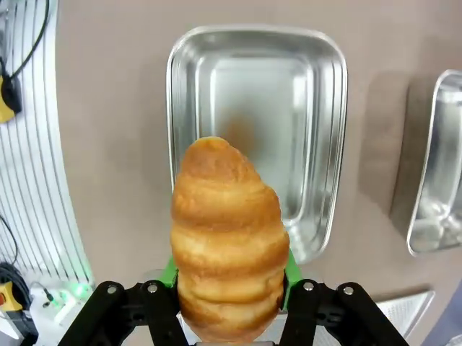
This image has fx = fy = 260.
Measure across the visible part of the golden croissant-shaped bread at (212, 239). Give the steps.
Real size ≈ 4.9 cm
Endpoints: (171, 239), (288, 239)
Size in the image = 288 - 171 = 117 px
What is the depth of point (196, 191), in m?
0.099
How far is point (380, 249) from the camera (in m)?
0.279
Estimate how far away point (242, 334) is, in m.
0.099
